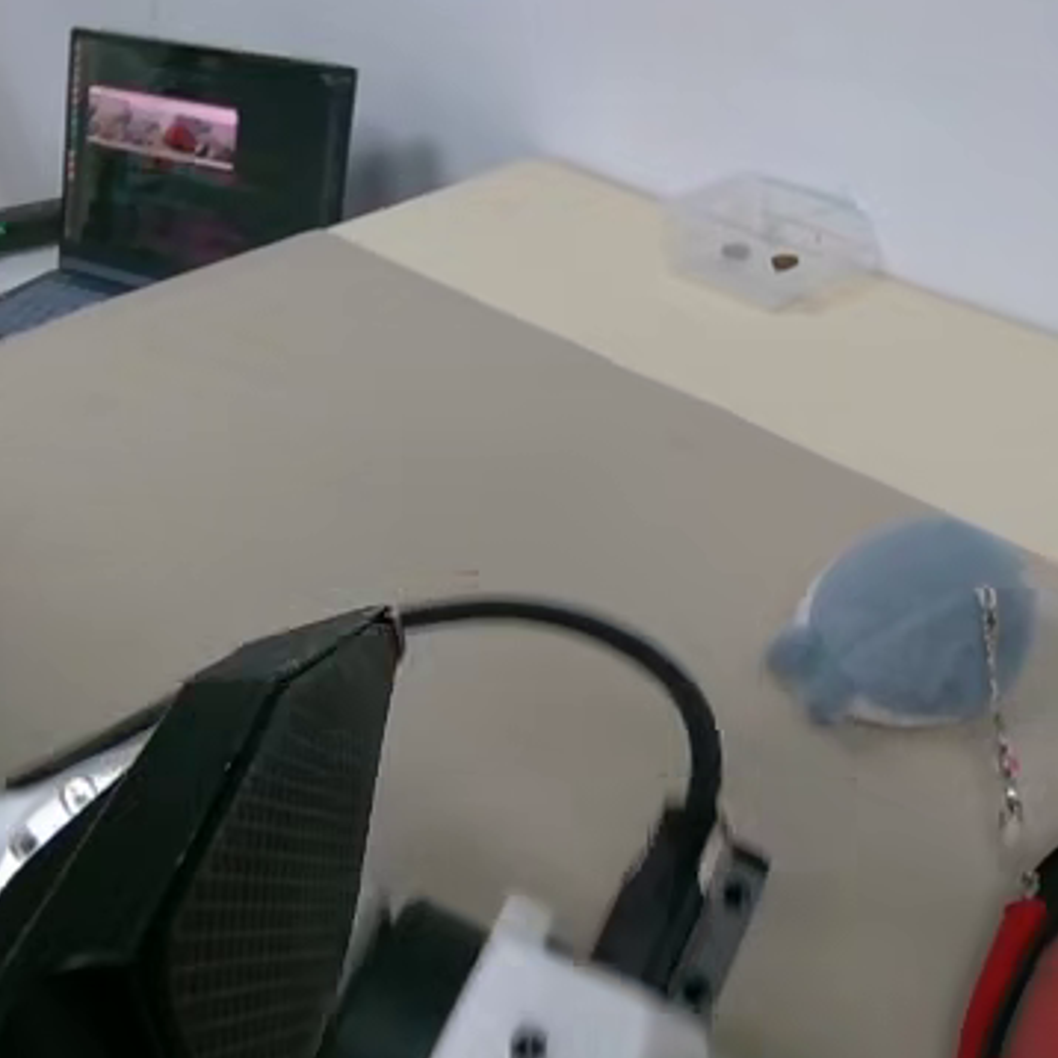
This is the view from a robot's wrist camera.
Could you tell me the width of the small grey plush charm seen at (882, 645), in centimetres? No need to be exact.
Approx. 10 cm.

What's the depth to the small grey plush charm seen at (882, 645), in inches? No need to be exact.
Approx. 18 in.

